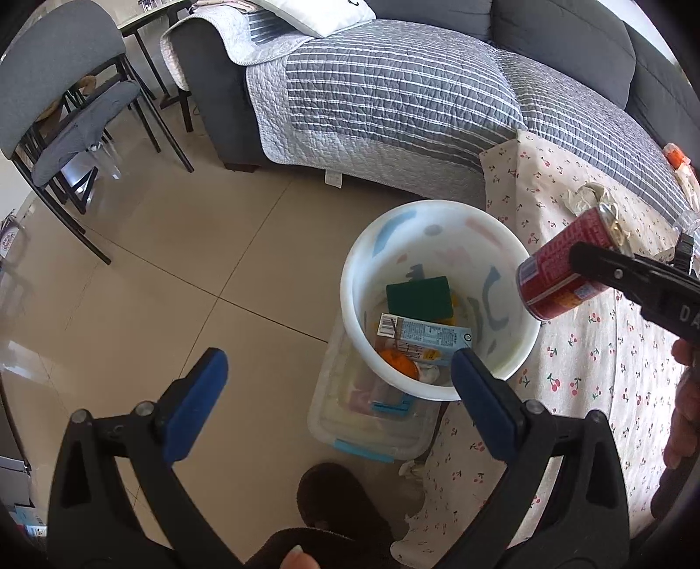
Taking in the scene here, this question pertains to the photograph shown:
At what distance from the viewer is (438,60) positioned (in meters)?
0.335

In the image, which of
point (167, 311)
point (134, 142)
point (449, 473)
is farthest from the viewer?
point (134, 142)

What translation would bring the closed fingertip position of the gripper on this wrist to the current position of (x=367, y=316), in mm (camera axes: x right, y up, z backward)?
(37, -18, -212)

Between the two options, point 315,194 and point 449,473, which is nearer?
point 449,473

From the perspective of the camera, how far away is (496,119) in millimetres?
337

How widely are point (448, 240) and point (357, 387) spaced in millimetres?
234

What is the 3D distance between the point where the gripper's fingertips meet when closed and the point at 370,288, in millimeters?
185

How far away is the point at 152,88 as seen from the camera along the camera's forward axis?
4.649ft

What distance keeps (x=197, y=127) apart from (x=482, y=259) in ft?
4.259

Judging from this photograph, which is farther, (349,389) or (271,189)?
(271,189)

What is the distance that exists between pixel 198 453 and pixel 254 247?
1.630ft

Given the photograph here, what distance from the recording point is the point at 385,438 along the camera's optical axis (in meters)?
0.318

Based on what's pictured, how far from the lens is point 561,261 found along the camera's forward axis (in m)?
0.123

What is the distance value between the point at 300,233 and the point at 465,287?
42.1 centimetres

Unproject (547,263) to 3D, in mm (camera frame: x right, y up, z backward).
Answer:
(136, 8, -137)

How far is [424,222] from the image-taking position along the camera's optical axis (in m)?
0.273

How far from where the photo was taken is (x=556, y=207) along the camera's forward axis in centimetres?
24.8

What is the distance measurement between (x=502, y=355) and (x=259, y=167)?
813 mm

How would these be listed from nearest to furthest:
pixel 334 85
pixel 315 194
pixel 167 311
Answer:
pixel 334 85
pixel 167 311
pixel 315 194

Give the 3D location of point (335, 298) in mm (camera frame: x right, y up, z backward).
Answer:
(-7, -47, -558)

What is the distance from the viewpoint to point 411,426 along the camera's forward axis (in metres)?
0.325

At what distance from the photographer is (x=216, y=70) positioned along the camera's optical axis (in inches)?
17.09

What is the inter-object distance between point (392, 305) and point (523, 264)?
20.2cm

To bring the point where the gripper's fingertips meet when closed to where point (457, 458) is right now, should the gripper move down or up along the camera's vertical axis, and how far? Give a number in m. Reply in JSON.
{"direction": "down", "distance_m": 0.161}

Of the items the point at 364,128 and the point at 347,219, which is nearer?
the point at 364,128

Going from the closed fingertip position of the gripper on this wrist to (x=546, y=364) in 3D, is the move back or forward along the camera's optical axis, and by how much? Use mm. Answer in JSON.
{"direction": "forward", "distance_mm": 41}

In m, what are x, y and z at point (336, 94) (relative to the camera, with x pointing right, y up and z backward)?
(-0.005, 0.337, -0.421)
